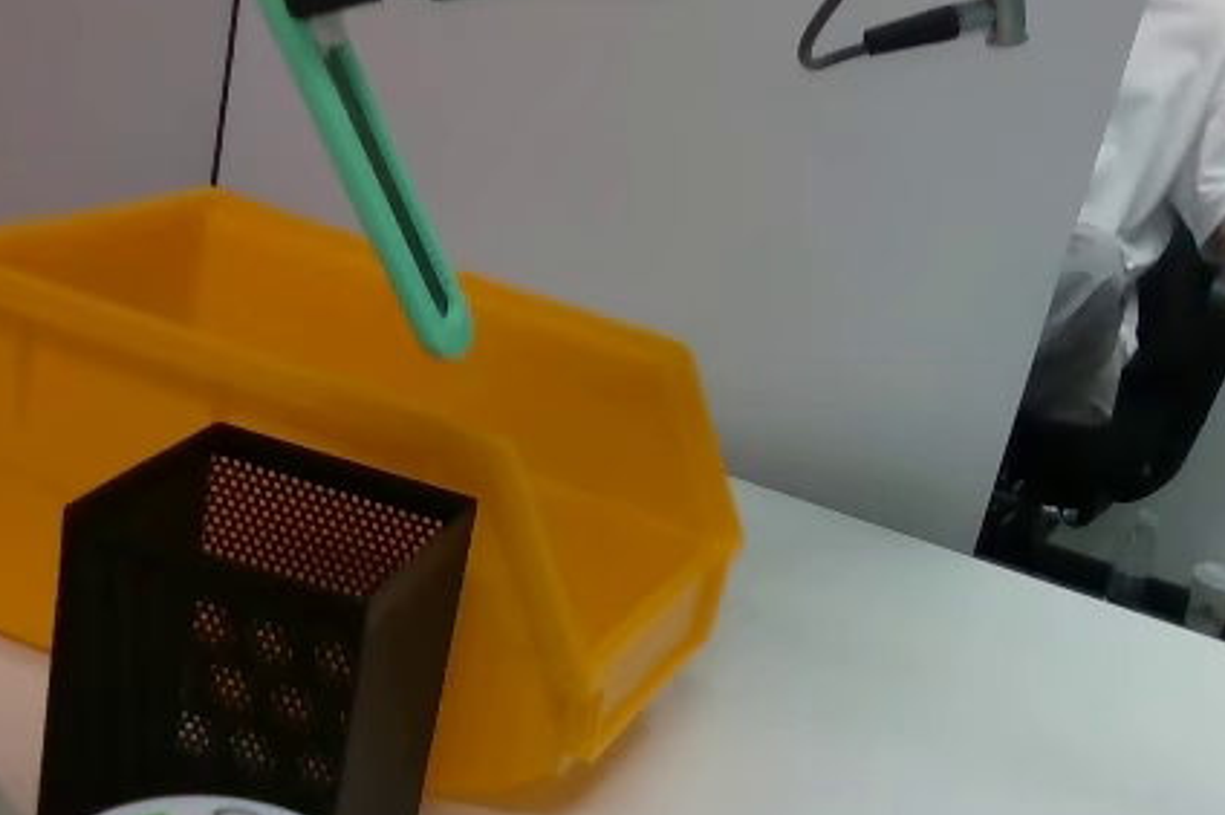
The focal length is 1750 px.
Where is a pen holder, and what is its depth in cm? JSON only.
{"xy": [255, 605], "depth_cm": 38.0}
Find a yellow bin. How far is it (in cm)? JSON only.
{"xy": [122, 330], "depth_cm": 47.5}
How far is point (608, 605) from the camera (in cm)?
59.9
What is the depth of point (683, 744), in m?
0.58
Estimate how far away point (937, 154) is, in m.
0.80
